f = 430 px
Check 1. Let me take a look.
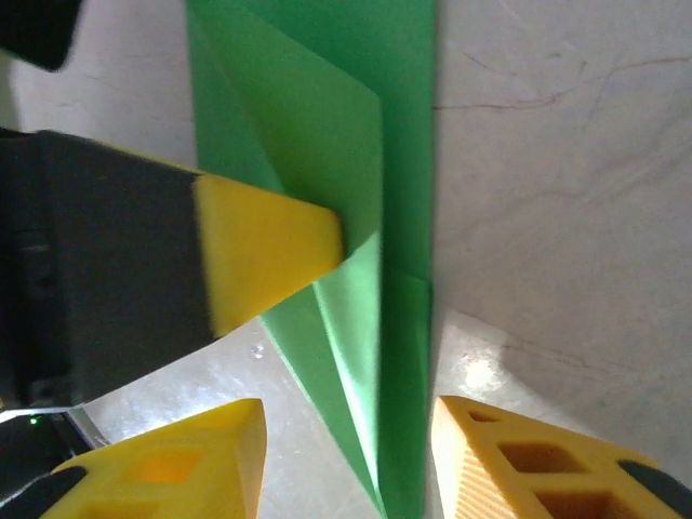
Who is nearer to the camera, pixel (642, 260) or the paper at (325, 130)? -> pixel (642, 260)
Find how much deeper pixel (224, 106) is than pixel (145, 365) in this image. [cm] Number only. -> 6.5
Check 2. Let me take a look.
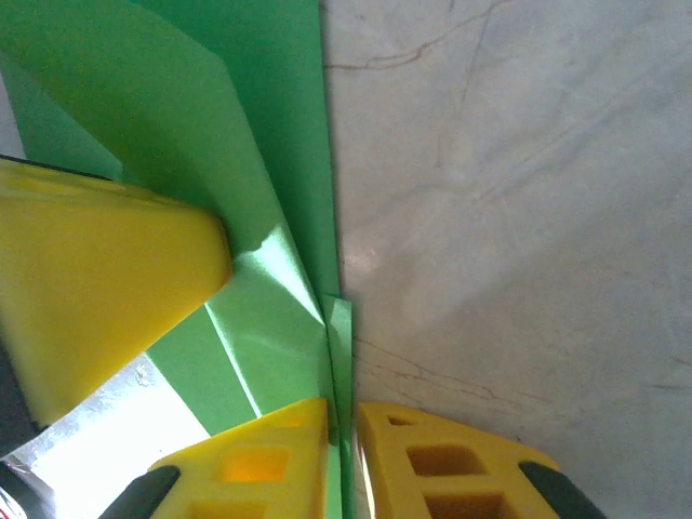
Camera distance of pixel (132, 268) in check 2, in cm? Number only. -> 6.8
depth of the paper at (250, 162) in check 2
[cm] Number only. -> 7.7
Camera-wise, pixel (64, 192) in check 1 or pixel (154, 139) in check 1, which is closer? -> pixel (64, 192) in check 1
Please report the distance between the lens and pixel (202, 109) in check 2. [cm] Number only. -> 7.7
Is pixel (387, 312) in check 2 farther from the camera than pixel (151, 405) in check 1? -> No.
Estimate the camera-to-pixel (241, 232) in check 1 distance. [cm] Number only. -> 9.0
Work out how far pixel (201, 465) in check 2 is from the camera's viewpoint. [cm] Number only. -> 6.4
